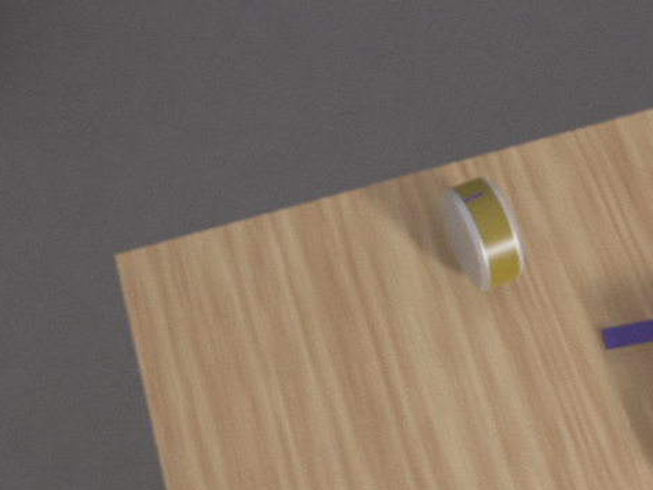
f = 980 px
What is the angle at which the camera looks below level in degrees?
66

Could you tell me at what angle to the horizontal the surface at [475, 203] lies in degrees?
13

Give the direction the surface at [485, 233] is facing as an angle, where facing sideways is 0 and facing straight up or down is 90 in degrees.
68

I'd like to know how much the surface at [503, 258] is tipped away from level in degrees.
54

